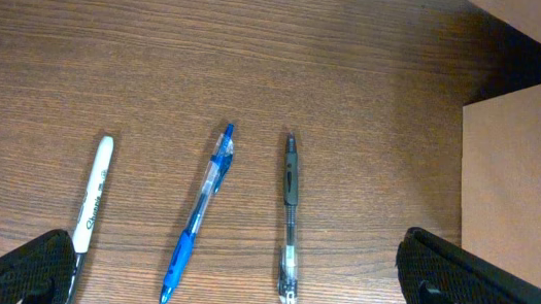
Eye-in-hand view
If something is placed just left of the dark pen at (288, 221) in the picture, is it on the side of the dark pen at (288, 221) that faces the blue ballpoint pen at (198, 215)?
A. no
B. yes
Answer: B
When adding a border on one side to centre the white marker at (94, 195), which side is left without a border, right or left?
A. left
B. right
Answer: B
Splitting the image with a vertical line between the dark pen at (288, 221) and the white marker at (94, 195), is the dark pen at (288, 221) in the left or right part?
A. left
B. right
Answer: B
